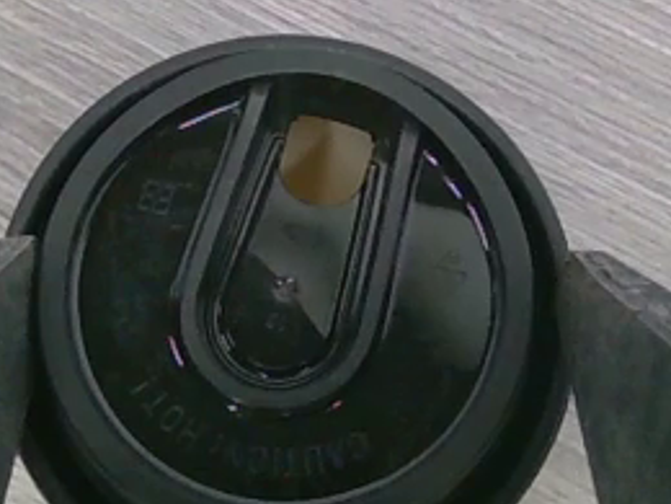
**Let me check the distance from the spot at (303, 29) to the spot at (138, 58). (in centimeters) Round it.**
around 5 cm

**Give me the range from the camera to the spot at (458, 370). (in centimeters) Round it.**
around 14 cm

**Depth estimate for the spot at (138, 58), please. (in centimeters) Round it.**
around 28 cm

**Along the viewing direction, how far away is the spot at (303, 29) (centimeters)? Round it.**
around 29 cm

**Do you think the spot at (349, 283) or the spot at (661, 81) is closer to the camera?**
the spot at (349, 283)

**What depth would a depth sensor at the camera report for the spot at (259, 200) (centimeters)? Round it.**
around 15 cm

